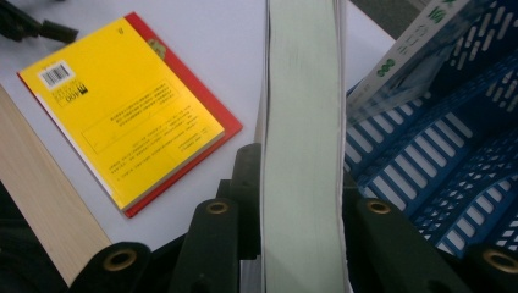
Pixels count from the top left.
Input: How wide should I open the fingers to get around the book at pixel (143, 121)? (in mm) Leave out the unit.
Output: 171
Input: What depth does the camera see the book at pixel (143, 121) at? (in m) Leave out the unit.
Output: 0.315
